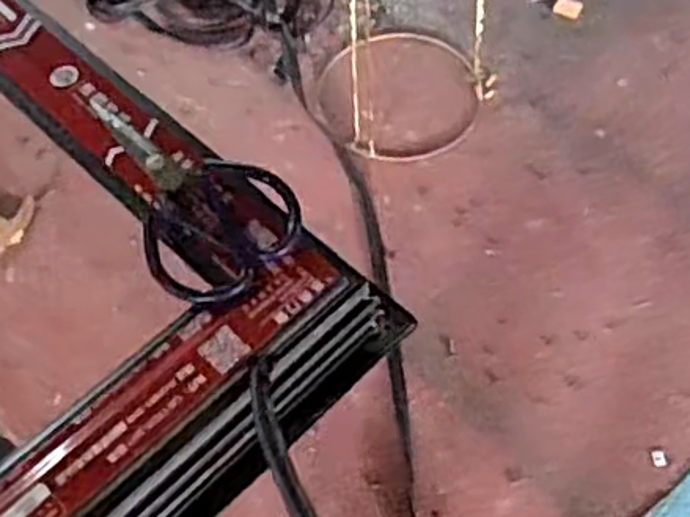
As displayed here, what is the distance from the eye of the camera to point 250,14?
2.13 metres

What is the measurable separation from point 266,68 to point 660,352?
1.09 meters

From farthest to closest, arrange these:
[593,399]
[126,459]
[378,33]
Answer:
[378,33]
[593,399]
[126,459]

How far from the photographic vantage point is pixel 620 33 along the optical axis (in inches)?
86.32

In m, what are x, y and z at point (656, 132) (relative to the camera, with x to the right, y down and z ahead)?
(0.703, -0.284, 1.973)

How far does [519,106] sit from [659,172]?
34.2 cm

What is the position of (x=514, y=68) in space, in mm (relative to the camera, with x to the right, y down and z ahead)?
(393, -440, 2031)

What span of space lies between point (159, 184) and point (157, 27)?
5.415 ft

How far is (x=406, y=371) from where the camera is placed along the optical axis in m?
1.66

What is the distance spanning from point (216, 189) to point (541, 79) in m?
1.58

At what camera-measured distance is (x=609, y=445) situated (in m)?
1.57

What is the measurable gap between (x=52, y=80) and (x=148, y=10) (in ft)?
5.11

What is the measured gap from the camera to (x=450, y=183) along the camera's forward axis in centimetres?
190.2

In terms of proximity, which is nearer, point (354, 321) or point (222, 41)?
point (354, 321)

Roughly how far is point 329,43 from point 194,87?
33.9cm

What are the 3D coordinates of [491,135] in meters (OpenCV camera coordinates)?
(0.324, -0.272, 1.955)

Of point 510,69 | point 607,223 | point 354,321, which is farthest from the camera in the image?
point 510,69

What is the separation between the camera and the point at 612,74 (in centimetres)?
211.3

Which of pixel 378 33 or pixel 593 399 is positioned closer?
pixel 593 399

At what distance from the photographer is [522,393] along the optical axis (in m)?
1.62

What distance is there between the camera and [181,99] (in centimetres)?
207.3

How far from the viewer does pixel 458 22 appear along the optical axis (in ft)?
7.17

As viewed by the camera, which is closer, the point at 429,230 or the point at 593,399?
the point at 593,399
